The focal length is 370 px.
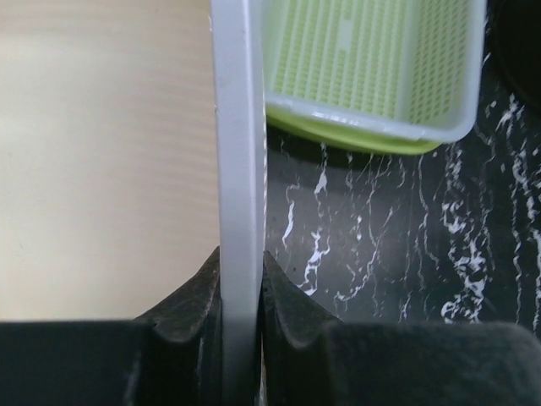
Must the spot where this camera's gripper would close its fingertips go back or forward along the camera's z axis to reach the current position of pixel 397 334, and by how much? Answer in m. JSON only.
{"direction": "back", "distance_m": 0.115}

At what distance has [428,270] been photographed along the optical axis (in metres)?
0.49

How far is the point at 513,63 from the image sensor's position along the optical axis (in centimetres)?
53.4

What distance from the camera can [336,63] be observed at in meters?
0.51

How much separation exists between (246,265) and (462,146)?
520 millimetres

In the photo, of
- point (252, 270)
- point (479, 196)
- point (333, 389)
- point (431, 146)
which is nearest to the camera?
point (333, 389)

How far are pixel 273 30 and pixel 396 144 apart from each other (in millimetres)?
228

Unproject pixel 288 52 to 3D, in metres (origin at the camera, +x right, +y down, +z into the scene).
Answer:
(0.024, -0.203, 0.499)

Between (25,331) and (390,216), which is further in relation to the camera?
(390,216)

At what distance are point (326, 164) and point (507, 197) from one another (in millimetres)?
262

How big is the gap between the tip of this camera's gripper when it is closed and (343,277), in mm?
345

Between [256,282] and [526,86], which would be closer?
[256,282]

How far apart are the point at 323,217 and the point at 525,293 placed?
29.3cm

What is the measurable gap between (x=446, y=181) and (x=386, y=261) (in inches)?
5.66

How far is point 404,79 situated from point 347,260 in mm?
263

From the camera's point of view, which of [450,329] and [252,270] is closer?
[450,329]

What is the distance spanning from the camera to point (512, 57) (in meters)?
0.53

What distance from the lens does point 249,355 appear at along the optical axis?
98 mm

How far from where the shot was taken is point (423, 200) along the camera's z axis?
50.5 centimetres

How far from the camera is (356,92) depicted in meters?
0.51

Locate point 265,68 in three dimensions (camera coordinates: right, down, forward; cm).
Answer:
(-0.7, -17.6, 48.3)

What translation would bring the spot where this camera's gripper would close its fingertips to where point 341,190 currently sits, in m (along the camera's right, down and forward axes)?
(0.104, -0.036, 0.340)

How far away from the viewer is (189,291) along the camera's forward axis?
92 millimetres

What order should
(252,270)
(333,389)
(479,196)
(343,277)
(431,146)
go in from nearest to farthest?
(333,389)
(252,270)
(431,146)
(343,277)
(479,196)

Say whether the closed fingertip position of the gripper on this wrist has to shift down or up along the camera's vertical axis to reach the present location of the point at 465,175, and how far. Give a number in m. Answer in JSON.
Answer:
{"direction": "up", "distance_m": 0.058}

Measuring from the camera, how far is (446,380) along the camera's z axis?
31 millimetres

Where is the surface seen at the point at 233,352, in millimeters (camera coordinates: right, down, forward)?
(-10, 40, 97)
